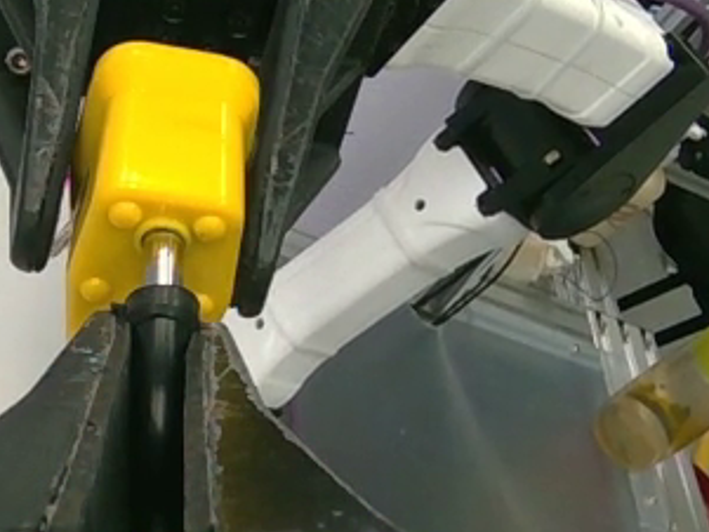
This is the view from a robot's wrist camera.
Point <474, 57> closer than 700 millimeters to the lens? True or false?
true
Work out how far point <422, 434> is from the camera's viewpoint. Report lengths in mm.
approx. 909 millimeters
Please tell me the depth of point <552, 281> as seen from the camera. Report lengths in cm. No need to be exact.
approx. 116 centimeters
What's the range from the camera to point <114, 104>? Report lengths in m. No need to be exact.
approx. 0.16 meters
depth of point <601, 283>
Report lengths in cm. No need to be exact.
approx. 121 centimeters
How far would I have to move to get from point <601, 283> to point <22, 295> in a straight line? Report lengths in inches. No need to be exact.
approx. 27 inches
